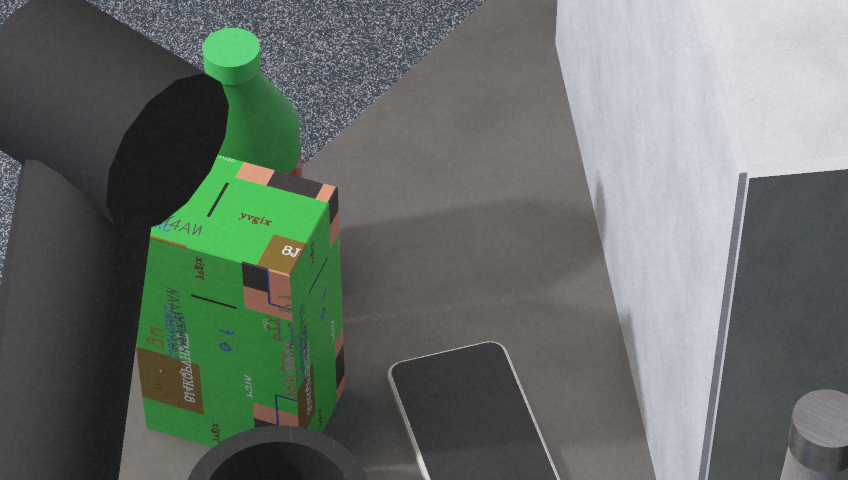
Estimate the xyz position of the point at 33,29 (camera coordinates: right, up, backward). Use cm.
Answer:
(-14.3, 7.7, -92.6)

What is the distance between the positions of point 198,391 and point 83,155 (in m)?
0.467

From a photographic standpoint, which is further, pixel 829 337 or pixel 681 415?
pixel 681 415

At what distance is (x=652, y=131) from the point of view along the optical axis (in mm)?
1295

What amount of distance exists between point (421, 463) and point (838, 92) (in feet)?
1.203

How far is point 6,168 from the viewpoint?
8.768ft

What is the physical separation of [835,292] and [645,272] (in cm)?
21.2

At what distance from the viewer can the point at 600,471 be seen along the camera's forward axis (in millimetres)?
1386

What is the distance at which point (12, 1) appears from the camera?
2.847m

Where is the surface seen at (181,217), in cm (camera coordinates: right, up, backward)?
(-12.4, 1.1, -128.8)

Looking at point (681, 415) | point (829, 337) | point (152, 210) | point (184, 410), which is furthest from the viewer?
point (184, 410)

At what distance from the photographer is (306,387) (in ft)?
4.417

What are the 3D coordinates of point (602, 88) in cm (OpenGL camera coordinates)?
(10.2, 8.6, -144.2)

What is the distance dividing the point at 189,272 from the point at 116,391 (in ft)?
1.159

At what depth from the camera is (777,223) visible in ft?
3.657

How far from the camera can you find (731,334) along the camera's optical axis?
1.168 metres

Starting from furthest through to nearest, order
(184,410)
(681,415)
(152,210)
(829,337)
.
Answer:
(184,410) → (681,415) → (829,337) → (152,210)

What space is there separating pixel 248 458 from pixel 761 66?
0.375m

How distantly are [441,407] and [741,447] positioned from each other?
22.4 centimetres

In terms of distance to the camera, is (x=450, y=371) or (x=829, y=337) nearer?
(x=829, y=337)

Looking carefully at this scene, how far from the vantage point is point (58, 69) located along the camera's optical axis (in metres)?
0.917

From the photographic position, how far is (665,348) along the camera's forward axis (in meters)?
1.315
